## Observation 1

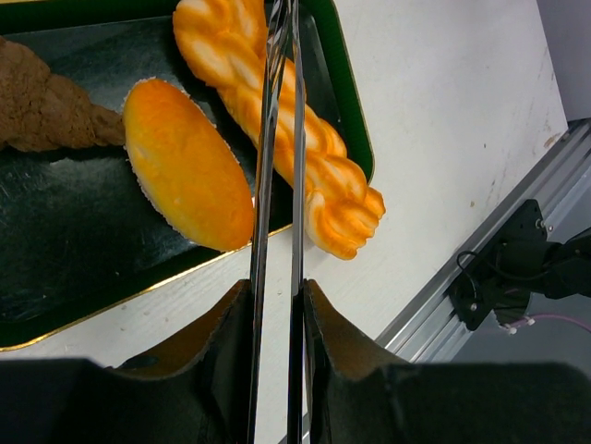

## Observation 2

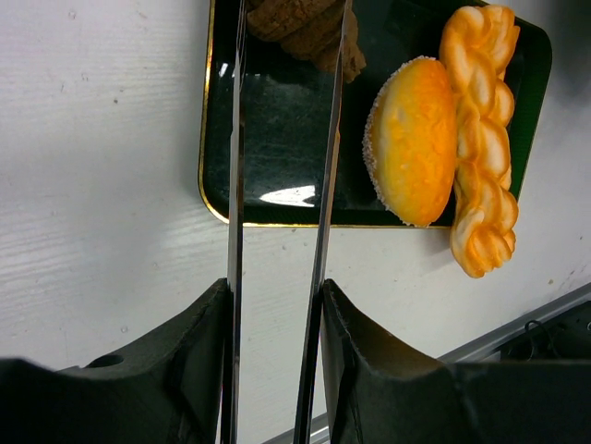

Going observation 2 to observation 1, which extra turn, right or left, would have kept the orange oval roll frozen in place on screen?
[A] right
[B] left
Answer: B
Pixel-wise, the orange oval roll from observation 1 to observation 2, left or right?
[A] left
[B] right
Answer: B
